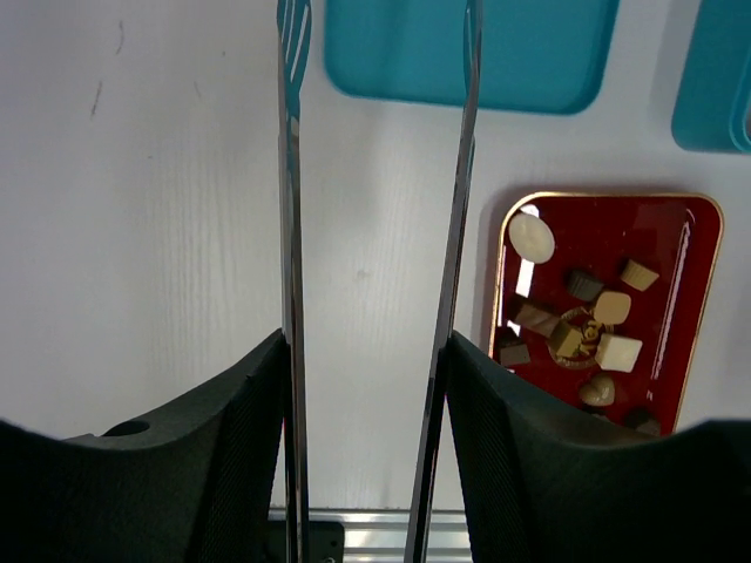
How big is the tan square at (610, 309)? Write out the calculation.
Physical span ≈ 2.6 cm
Opposite edges: (606, 324), (617, 292)
Span in pixels = √((617 - 606)² + (324 - 292)²) = 34 px
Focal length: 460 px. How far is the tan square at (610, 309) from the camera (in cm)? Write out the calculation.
Depth = focal length × physical span / span in pixels = 460 × 2.6 / 34 = 35.2 cm
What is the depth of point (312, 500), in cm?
40.3
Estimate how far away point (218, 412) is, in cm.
8.1
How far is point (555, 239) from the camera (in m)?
0.343
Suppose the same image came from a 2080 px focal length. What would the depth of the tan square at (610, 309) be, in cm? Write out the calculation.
Depth = focal length × physical span / span in pixels = 2080 × 2.6 / 34 = 159.1 cm
